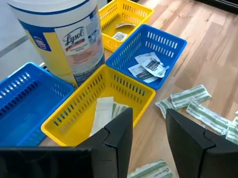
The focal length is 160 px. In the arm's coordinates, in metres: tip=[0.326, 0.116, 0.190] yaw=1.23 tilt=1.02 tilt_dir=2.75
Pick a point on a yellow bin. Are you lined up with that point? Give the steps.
Yellow bin: at (83, 111)
Spot straight below the gripper: (135, 174)
Error right in the image ~ -0.097 m
Error up in the image ~ 0.103 m
Image right, in the arm's axes = (cos(yaw), sin(yaw)) = (cos(1.23), sin(1.23)) = (0.334, 0.942)
Image up, in the arm's axes = (-sin(yaw), cos(yaw)) = (-0.942, 0.334)
Move = error right * image right + error up * image up = -0.097 * (0.334, 0.942) + 0.103 * (-0.942, 0.334) = (-0.129, -0.057) m
Target = tip + move = (0.326, 0.116) + (-0.129, -0.057) = (0.197, 0.059) m
Length of the move = sqrt((-0.129)**2 + (-0.057)**2) = 0.141 m
Lined up (within 0.02 m)? 0.141 >= 0.02, so no
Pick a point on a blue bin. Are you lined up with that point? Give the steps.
Blue bin: at (147, 51)
Spot straight below the gripper: (135, 174)
Error right in the image ~ 0.030 m
Error up in the image ~ 0.271 m
Image right, in the arm's axes = (cos(yaw), sin(yaw)) = (cos(1.23), sin(1.23)) = (0.334, 0.942)
Image up, in the arm's axes = (-sin(yaw), cos(yaw)) = (-0.942, 0.334)
Move = error right * image right + error up * image up = 0.030 * (0.334, 0.942) + 0.271 * (-0.942, 0.334) = (-0.245, 0.119) m
Target = tip + move = (0.326, 0.116) + (-0.245, 0.119) = (0.081, 0.235) m
Length of the move = sqrt((-0.245)**2 + 0.119**2) = 0.272 m
Lined up (within 0.02 m)? 0.272 >= 0.02, so no
